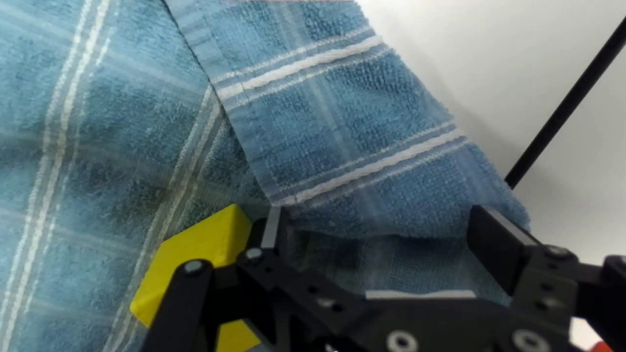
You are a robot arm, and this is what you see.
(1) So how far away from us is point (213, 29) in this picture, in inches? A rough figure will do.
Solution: 6 inches
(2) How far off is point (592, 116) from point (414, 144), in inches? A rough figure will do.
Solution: 4 inches
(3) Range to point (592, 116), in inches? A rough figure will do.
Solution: 7 inches
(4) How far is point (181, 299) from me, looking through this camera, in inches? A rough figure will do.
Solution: 4 inches
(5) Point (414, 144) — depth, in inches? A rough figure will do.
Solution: 7 inches
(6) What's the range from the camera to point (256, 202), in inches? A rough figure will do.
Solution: 7 inches
